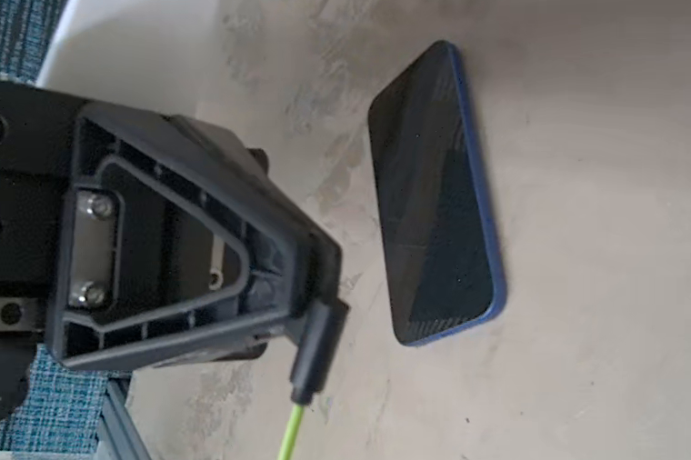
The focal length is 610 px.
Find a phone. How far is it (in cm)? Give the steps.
Position in the image: (432, 190)
Opposite edges: (407, 68), (453, 332)
Size in pixels = √((453 - 407)² + (332 - 68)²) = 268 px
Actual size ≈ 15.0 cm
Distance = focal length · actual size / size in pixels = 610 · 15.0 / 268 = 34.1 cm
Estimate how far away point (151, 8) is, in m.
0.180
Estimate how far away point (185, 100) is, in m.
0.194
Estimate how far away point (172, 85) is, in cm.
19.1
